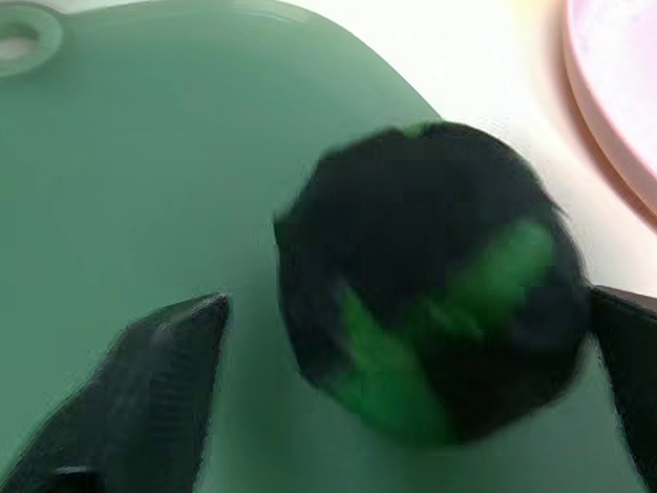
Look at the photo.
depth of the spot at pixel (448, 348) (centimetres) = 8.0
the spot at pixel (530, 37) depth from viewpoint (centimetres) = 20.3
dark green-black ball pixel = (431, 295)
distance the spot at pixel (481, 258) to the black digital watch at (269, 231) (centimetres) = Black digital watch not visible.
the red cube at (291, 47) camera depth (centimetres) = Not in the image.
